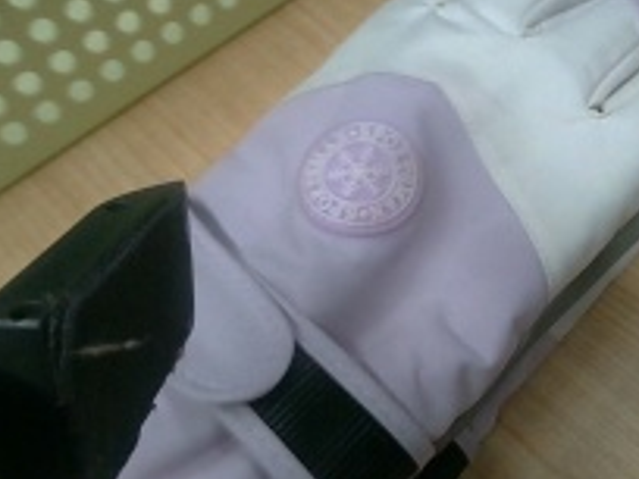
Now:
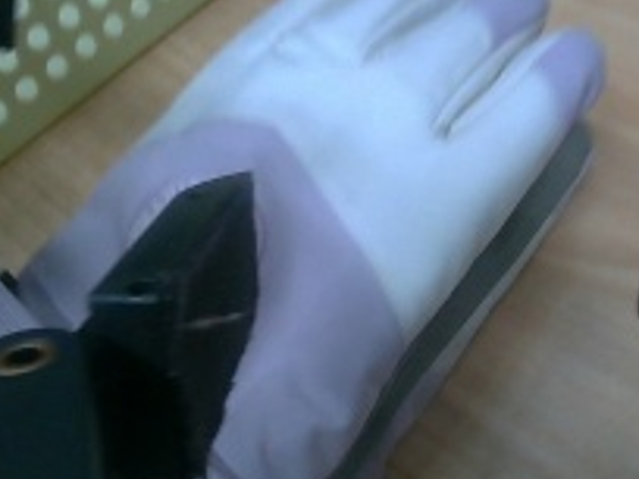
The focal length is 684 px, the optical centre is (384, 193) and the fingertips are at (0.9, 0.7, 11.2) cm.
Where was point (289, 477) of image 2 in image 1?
[438, 403]
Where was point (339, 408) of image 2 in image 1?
[486, 348]
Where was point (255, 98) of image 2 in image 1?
[418, 57]
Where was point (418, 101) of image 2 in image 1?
[573, 77]
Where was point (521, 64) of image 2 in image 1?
out of view
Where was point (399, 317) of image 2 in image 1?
[547, 272]
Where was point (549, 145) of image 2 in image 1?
out of view
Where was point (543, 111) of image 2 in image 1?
out of view
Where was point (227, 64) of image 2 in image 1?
[386, 22]
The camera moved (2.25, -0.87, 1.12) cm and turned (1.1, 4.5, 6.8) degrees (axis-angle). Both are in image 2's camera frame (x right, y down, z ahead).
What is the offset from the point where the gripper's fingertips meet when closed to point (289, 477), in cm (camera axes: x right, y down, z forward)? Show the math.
Same point in image 1: (438, 403)
Lens distortion: small
Without the rotation = (438, 403) rotated by (-1.1, -4.5, -6.8) degrees = (410, 412)
Shift in x = 410 − 289 = 121 px
Pixels from centre = 410 − 384 = 26 px
Depth = (focal length × move right − pixels from centre × move ahead) / shift = (684 × 2.25 − 26 × 1.12) / 121 = (1539 − 29.12) / 121 = 1509.88 / 121 = 12.5 cm
Right of the camera = (x − centre x) × depth / focal length = (289 − 384) × 12.5 / 684 = -1.7 cm
Down from the camera = (y − centre y) × depth / focal length = (477 − 193) × 12.5 / 684 = 5.2 cm
From the fingertips = (right, down, depth) − fingertips = (-1.7, 5.2, 12.5) − (0.9, 0.7, 11.2) = (-2.6, 4.5, 1.3) cm
Between the fingers? no
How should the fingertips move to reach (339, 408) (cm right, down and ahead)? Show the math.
Same point in image 1: (486, 348)
Lens distortion: small
Without the rotation = (486, 348) rotated by (-1.1, -4.5, -6.8) degrees = (450, 350)
Shift in x = 450 − 339 = 111 px
Pixels from centre = 450 − 384 = 66 px
Depth = (focal length × move right − pixels from centre × move ahead) / shift = (684 × 2.25 − 66 × 1.12) / 111 = (1539 − 73.92) / 111 = 1465.08 / 111 = 13.2 cm
Right of the camera = (x − centre x) × depth / focal length = (339 − 384) × 13.2 / 684 = -0.9 cm
Down from the camera = (y − centre y) × depth / focal length = (408 − 193) × 13.2 / 684 = 4.1 cm
From the fingertips = (right, down, depth) − fingertips = (-0.9, 4.1, 13.2) − (0.9, 0.7, 11.2) = (-1.8, 3.4, 2.0) cm
Between the fingers? no
